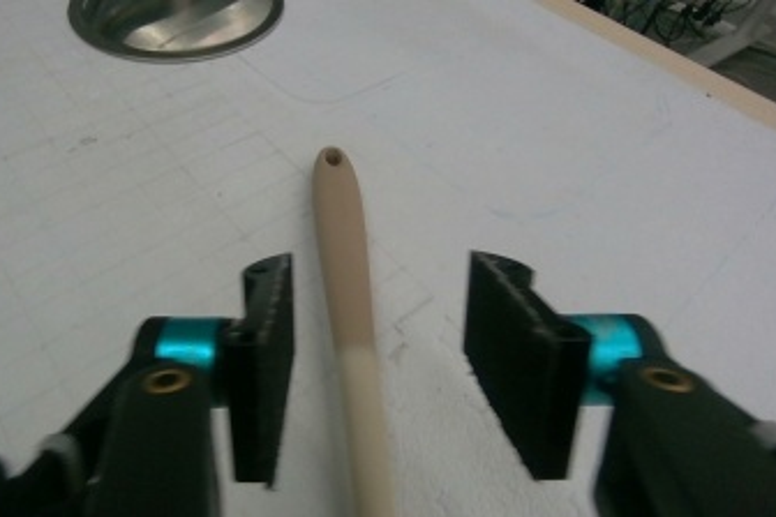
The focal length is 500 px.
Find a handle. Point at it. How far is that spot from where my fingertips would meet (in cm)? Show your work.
Where the fingertips would meet: pixel (369, 305), depth ≈ 11.2 cm
Handle: pixel (349, 266), depth ≈ 21.8 cm
Forward = object depth - fingertip depth = 21.8 - 11.2 = 10.6 cm
Right of the fingertips ≈ 0.0 cm
Down from the fingertips ≈ -1.1 cm
Total distance = √(forward² + right² + down²) = √(10.6² + 0.0² + (-1.1)²) = 10.7 cm
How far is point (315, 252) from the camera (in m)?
0.23
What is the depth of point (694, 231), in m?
0.26
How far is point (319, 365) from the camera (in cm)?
20.1
